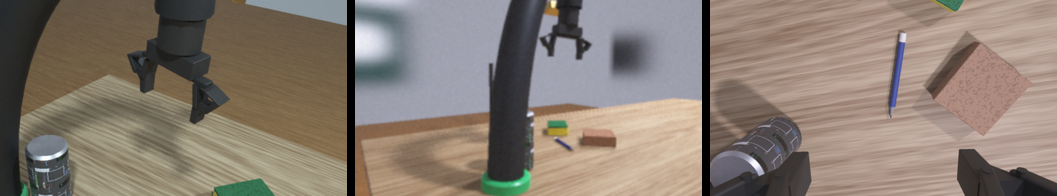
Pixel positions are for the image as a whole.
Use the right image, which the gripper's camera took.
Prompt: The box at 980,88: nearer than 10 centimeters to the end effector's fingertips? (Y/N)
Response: N

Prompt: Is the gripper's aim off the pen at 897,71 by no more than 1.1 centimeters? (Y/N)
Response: N

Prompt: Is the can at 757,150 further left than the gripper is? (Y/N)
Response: Y

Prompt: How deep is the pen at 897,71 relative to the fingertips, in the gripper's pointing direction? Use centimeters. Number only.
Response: 23.2

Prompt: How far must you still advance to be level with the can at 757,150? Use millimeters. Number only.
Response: 148

